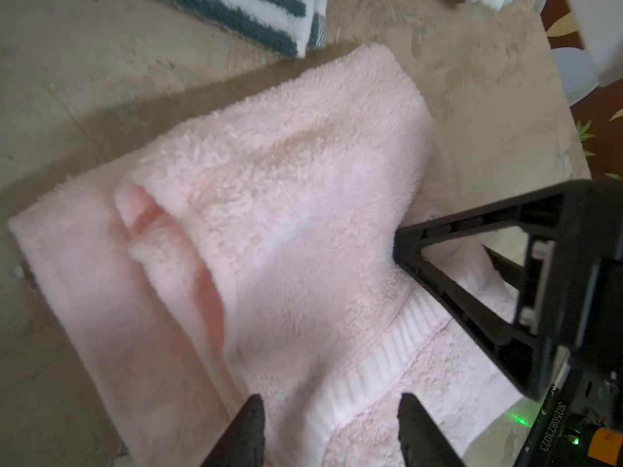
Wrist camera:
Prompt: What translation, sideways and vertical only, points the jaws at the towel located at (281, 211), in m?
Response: Left 0.02m / up 0.05m

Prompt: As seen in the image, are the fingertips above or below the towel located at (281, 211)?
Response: Below

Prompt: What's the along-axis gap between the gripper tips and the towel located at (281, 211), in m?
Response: 0.03m

